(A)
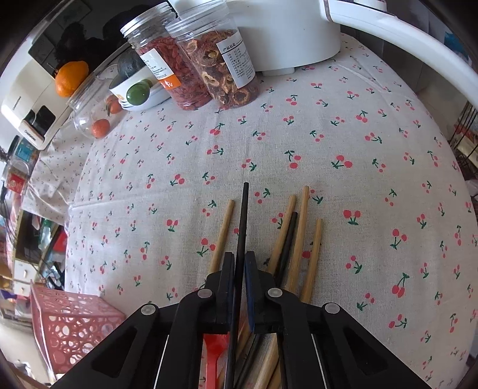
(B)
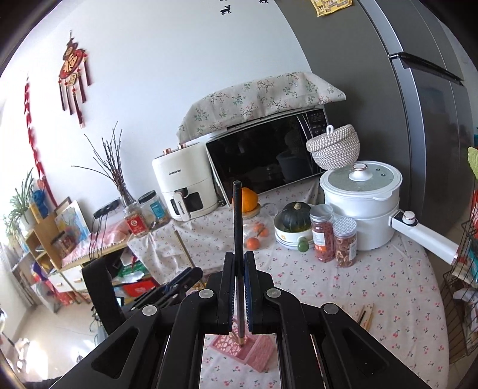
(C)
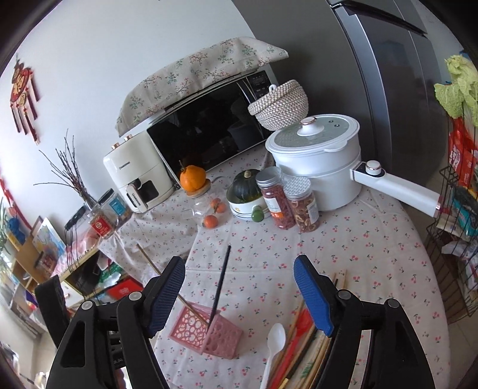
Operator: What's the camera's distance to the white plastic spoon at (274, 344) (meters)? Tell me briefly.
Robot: Close to 0.244 m.
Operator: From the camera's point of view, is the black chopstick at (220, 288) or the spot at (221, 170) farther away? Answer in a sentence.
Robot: The spot at (221, 170) is deeper.
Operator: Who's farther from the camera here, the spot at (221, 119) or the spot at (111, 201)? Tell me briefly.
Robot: Farther: the spot at (111, 201)
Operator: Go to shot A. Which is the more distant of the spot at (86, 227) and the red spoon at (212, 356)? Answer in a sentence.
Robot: The spot at (86, 227) is further away.
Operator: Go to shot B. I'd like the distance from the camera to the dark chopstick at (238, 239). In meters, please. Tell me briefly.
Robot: Approximately 0.119 m.
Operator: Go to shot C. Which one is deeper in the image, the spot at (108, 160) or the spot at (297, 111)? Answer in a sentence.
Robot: The spot at (108, 160) lies farther out.
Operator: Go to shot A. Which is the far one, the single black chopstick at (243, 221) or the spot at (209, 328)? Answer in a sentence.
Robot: The more distant is the single black chopstick at (243, 221).
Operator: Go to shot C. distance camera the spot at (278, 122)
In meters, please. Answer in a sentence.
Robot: It's about 0.428 m away.
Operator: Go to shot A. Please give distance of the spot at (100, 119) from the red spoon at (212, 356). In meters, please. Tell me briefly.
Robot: Around 0.427 m.
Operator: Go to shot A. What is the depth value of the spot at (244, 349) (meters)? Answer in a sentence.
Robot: I'd estimate 0.102 m.
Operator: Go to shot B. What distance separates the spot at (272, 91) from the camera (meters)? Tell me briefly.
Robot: 0.497 m from the camera.
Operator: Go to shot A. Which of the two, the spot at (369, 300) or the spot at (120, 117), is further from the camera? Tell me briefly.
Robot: Probably the spot at (120, 117).
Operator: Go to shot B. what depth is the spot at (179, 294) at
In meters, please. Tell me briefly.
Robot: Depth: 0.187 m.
